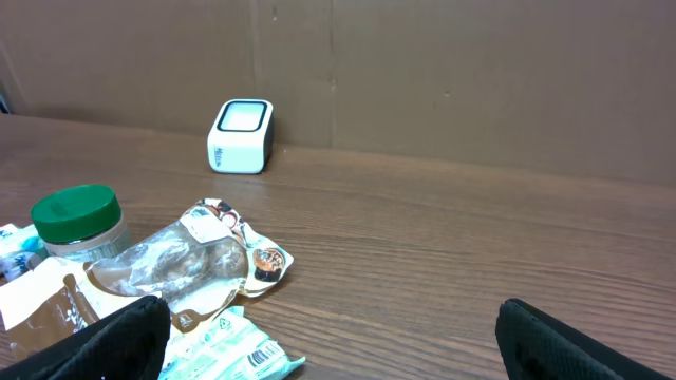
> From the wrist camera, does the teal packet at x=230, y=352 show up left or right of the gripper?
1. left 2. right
1
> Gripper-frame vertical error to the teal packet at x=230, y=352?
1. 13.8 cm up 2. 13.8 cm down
2
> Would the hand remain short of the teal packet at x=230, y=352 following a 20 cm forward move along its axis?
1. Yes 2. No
2
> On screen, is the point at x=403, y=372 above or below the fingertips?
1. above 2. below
2
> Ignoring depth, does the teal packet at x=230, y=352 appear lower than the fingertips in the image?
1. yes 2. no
1
